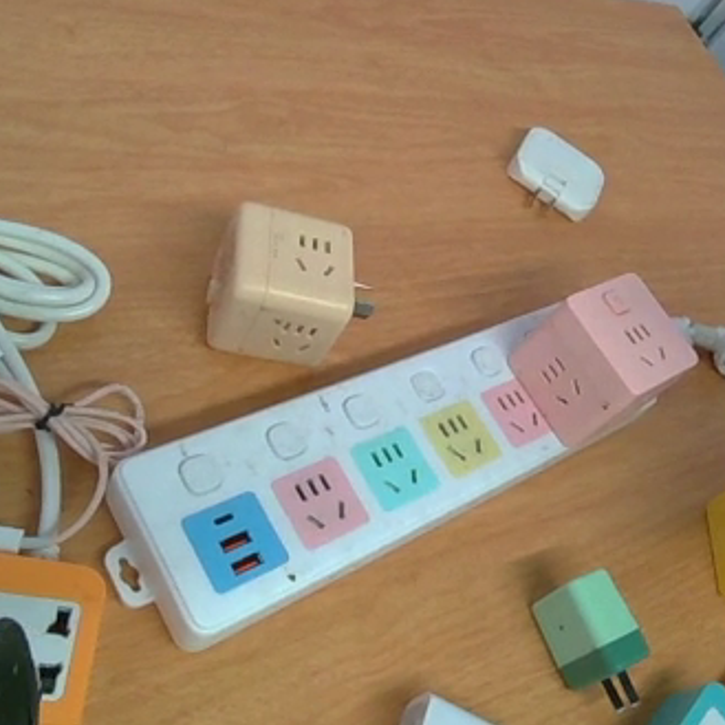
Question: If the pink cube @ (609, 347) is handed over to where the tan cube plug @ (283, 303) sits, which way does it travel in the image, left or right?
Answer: Left

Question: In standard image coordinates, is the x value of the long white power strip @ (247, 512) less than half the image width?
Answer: Yes

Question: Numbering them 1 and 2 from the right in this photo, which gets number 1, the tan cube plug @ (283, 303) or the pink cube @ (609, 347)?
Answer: The pink cube

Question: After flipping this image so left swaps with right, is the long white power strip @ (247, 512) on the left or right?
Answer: Right

